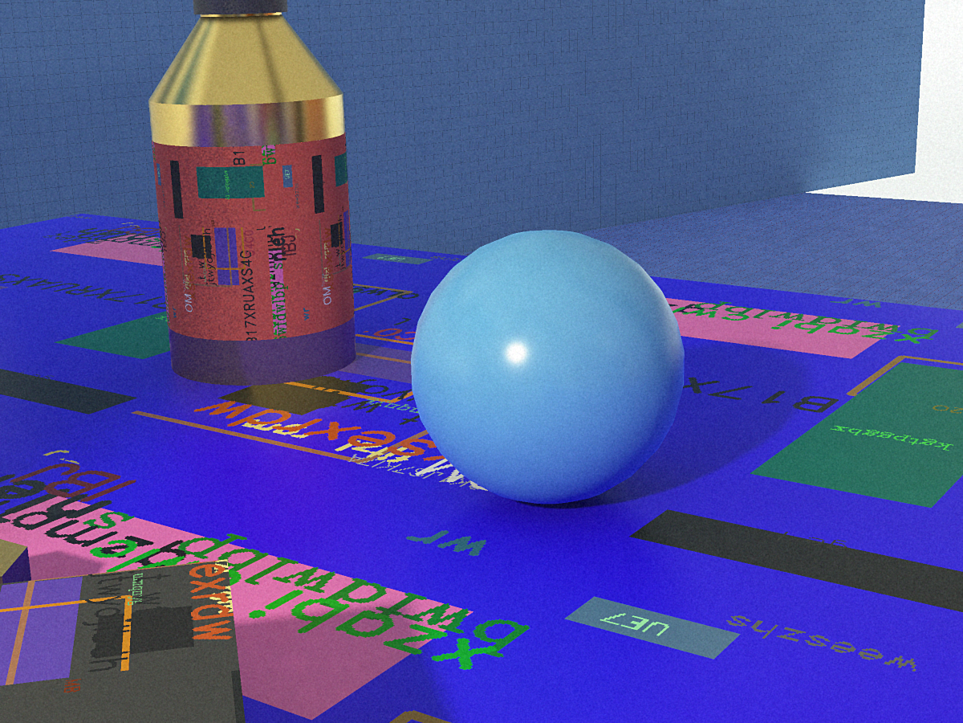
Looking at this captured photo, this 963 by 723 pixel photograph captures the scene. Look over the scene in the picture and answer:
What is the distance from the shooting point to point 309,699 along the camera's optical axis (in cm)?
25.4

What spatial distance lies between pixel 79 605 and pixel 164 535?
0.110 m

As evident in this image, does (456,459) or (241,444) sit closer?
(456,459)

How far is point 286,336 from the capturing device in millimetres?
449

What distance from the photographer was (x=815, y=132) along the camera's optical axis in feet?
15.958

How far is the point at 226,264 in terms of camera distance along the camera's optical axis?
17.34 inches

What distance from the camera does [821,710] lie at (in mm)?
246

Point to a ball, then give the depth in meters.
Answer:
(547, 366), 0.308 meters

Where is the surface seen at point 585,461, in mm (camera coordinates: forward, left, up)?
(317, -24, -23)

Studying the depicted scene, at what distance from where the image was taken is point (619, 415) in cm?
31.4

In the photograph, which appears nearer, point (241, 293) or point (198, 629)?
point (198, 629)

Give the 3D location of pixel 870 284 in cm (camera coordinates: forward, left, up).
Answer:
(346.9, -96.7, 19.1)

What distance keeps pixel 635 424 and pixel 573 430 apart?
0.016 meters

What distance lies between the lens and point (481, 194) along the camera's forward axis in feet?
13.078

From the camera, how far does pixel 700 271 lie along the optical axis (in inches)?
144.20

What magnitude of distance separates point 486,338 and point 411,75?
353.0cm

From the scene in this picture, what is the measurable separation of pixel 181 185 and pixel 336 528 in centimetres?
15.5

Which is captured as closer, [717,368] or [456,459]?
[456,459]
